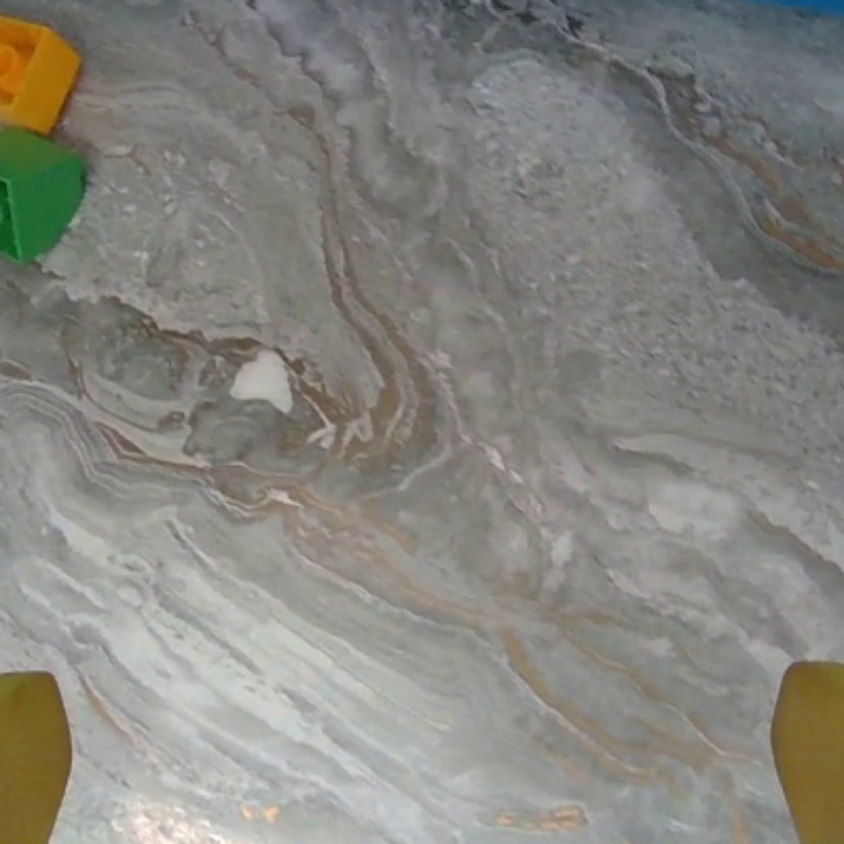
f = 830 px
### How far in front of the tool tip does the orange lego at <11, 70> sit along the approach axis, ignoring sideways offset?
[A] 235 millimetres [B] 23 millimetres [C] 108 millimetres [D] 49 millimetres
[A] 235 millimetres

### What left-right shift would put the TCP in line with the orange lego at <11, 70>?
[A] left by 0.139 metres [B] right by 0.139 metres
[A] left by 0.139 metres

